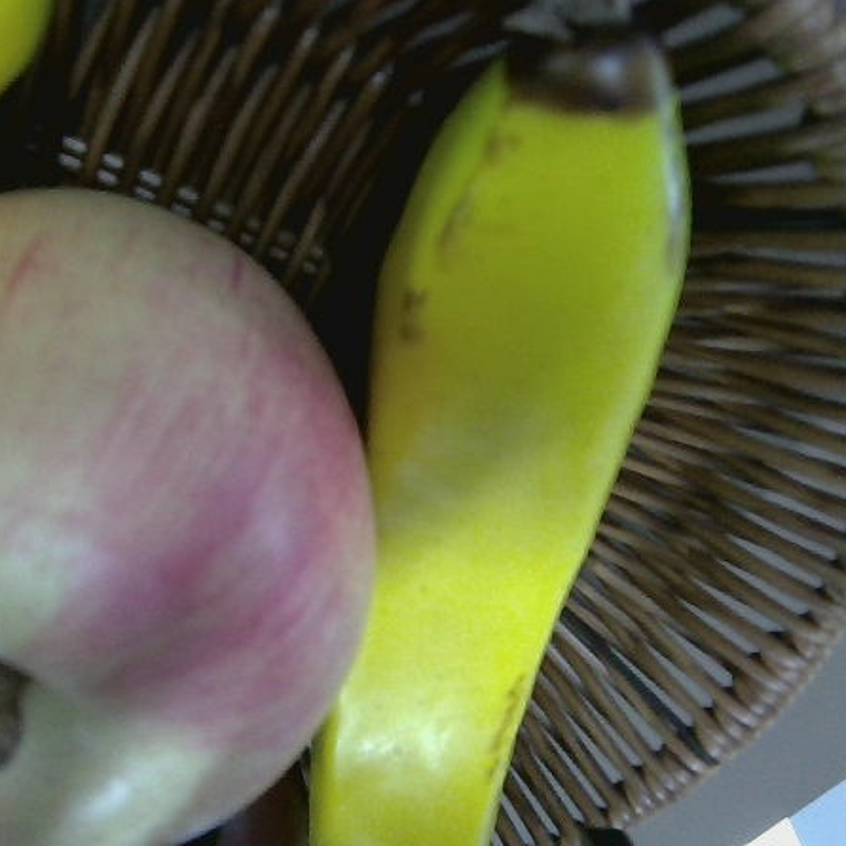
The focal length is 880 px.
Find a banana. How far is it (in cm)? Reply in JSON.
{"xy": [535, 266], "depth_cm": 10.5}
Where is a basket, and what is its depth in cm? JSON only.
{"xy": [253, 86], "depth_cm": 13.0}
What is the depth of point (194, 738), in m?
0.104
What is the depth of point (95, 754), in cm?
10.2
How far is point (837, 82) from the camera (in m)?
0.111
